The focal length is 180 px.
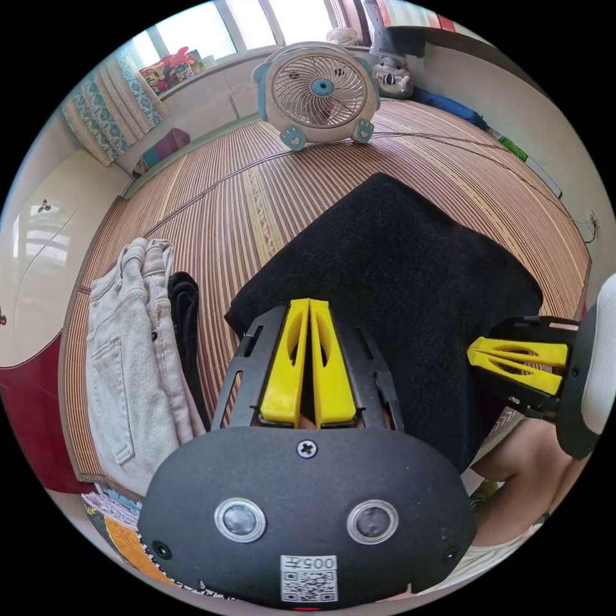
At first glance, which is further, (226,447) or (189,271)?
(189,271)

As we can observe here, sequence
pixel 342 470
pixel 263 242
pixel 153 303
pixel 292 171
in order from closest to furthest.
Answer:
pixel 342 470
pixel 153 303
pixel 263 242
pixel 292 171

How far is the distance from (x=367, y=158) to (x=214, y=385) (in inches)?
22.76

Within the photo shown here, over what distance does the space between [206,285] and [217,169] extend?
1.644ft

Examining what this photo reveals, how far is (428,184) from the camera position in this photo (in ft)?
0.948

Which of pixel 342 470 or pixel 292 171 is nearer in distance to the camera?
pixel 342 470

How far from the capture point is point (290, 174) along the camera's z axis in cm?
34.8

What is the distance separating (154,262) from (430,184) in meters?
0.533

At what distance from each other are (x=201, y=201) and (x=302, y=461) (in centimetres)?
58.1

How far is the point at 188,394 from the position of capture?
168mm

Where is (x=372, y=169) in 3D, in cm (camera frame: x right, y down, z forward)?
(14.2, -33.1, 32.4)

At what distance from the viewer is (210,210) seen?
1.176ft

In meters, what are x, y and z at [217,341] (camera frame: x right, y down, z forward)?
(-0.137, 0.040, 0.243)

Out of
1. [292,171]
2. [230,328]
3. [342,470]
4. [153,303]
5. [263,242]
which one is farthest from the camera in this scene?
[292,171]

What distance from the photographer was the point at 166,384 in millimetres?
144

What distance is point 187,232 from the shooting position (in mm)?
353

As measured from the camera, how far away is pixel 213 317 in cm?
25.6

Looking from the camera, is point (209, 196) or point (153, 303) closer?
point (153, 303)

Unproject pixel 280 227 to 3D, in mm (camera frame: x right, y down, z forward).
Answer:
(-52, -150, 293)

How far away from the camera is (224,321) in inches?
9.75

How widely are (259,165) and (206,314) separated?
43.7cm

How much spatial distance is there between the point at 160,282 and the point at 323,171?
1.296ft

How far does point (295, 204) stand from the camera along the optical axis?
30.8 centimetres
